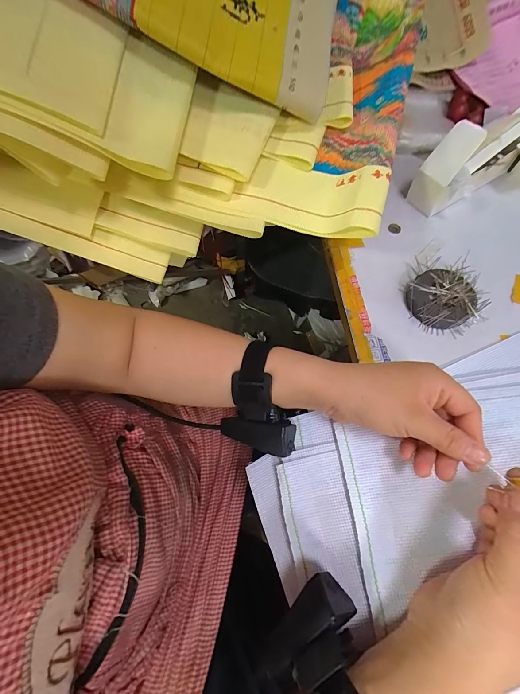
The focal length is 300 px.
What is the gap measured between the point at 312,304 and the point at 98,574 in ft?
3.111

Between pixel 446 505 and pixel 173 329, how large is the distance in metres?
0.282

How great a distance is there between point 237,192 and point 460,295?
0.255m

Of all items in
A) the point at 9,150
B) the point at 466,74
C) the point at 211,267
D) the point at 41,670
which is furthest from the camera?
the point at 211,267

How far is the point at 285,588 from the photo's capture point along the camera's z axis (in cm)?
26.1

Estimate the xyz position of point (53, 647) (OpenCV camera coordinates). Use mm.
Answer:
(-120, 175, 176)

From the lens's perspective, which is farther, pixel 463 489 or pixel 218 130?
pixel 218 130

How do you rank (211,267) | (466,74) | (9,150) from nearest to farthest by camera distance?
(9,150) < (466,74) < (211,267)

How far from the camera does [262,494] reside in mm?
299

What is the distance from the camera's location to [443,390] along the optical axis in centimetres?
22.6

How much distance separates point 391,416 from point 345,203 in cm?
20.7

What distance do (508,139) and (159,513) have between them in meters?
0.554

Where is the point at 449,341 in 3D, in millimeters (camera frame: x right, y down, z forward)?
(201, -5, 321)

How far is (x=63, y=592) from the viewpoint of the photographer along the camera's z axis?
0.599ft

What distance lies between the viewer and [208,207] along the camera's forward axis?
309 mm

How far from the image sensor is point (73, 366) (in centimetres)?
23.9

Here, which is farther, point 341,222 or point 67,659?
point 341,222

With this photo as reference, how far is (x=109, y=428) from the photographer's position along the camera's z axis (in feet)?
0.976

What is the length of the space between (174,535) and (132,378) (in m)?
0.172

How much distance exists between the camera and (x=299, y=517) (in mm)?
268

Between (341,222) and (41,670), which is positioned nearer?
(41,670)

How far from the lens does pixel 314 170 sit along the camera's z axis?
0.310 meters

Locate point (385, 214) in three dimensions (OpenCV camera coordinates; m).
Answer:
(0.162, -0.171, 0.390)
